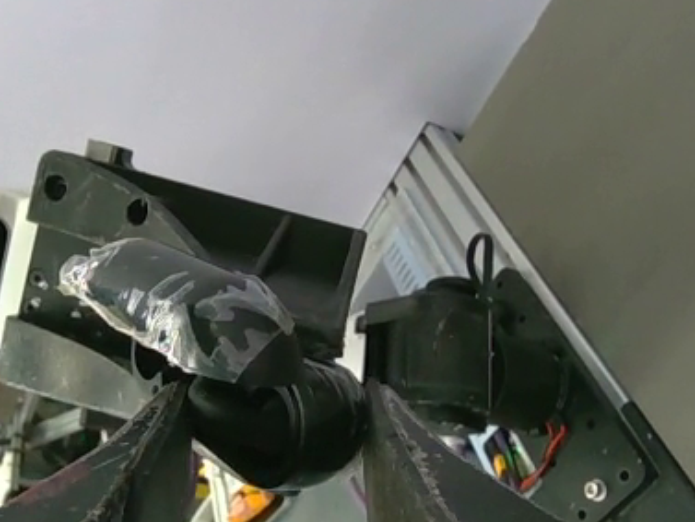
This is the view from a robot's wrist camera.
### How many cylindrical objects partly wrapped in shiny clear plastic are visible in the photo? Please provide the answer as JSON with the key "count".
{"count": 1}

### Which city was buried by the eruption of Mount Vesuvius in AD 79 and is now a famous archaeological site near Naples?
The city was Pompeii.

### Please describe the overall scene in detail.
The view shows several black mechanical parts, including a bracket with round holes and a dark cylindrical piece partly covered in shiny clear plastic, with dark gripper jaws at the lower edge. On the right, another black assembly is mounted on a dark plate near some red wires and a silver-coloured frame. A plain pale surface and a grey-brown surface fill the upper part of the view, while small colourful items are partly visible at the bottom.

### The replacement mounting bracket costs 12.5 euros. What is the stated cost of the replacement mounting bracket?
12.5 euros

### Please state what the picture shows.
The picture shows a close, tilted view of black mechanical parts and gripper jaws around a dark cylindrical piece covered in clear plastic, with a silver-coloured frame behind them.

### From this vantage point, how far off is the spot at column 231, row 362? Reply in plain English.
The spot at column 231, row 362 has a depth from the camera of 120 millimeters.

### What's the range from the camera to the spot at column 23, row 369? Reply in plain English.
The range from the camera to the spot at column 23, row 369 is 211 millimeters.

